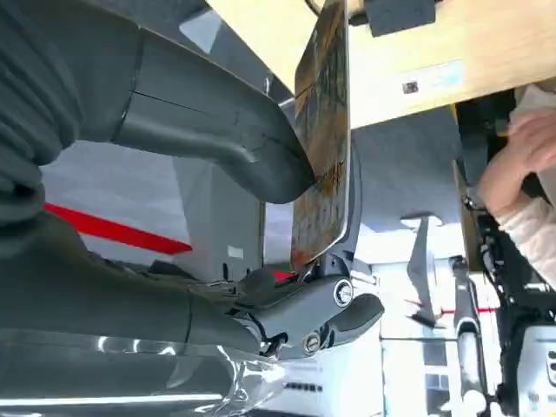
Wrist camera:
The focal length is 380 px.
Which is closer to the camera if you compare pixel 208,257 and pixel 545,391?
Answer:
pixel 208,257
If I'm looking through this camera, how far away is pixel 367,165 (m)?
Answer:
2.54 m
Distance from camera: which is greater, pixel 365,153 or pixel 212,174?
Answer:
pixel 365,153
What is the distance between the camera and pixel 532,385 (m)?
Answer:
1.38 m
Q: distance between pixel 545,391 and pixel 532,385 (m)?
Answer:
0.04 m
